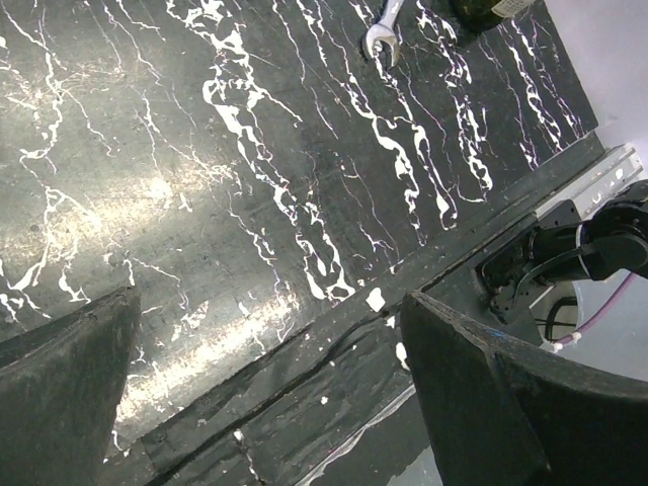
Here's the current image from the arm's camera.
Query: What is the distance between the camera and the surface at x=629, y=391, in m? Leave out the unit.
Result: 0.069
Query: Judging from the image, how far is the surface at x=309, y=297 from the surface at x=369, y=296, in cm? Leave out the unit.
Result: 6.5
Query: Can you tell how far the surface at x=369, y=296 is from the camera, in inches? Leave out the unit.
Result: 16.0
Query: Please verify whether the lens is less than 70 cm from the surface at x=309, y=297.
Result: yes
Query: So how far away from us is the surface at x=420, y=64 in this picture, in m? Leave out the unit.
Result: 0.487
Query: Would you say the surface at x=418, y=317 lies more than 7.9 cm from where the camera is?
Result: yes
